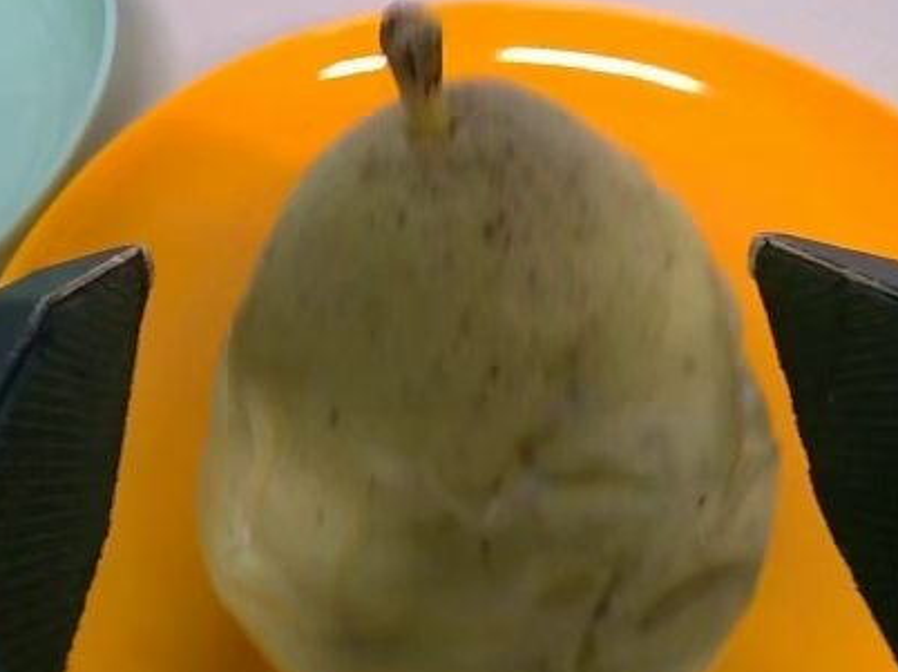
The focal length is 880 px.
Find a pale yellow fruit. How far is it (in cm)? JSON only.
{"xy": [497, 400], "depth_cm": 8.5}
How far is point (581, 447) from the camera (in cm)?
8.5
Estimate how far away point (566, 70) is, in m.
0.205
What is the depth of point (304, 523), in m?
0.092
